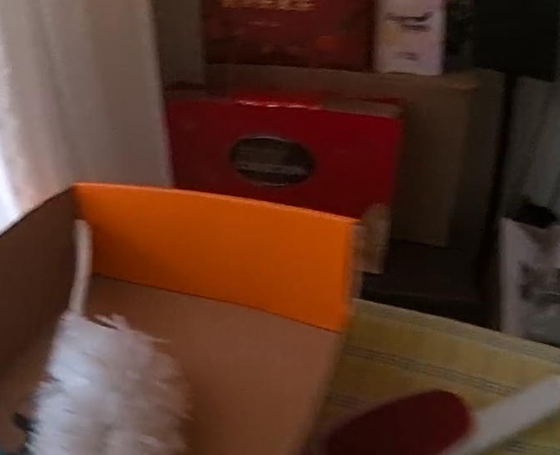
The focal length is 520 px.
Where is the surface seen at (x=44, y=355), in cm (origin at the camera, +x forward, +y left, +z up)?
(35.6, 18.1, -9.2)

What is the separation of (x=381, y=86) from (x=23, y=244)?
19.70 inches

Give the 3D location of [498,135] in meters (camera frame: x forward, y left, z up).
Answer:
(0.846, -0.380, 0.179)

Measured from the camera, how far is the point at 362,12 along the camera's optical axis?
64.8 centimetres

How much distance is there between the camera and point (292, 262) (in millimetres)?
356

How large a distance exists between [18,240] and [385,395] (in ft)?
0.95

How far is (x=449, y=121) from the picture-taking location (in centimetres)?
68.3

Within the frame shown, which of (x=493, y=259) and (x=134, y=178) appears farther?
(x=493, y=259)

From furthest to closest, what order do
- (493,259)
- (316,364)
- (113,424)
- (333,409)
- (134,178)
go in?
1. (493,259)
2. (134,178)
3. (316,364)
4. (333,409)
5. (113,424)

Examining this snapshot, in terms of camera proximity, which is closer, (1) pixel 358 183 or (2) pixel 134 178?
(2) pixel 134 178

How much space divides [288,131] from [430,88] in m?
0.20

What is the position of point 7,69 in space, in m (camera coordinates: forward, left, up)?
(0.347, 0.201, 0.134)

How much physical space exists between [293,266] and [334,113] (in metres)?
0.32

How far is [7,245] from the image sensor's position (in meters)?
0.35

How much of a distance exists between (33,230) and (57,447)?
0.20 m

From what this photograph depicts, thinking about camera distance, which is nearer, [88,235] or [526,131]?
[88,235]

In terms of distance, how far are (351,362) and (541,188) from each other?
0.85 m

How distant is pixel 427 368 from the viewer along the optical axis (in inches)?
13.72

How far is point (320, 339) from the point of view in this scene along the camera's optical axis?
363mm

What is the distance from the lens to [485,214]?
95.2cm

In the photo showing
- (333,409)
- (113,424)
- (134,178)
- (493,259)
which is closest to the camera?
(113,424)

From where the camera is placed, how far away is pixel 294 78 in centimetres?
69.1

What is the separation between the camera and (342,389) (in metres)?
0.33
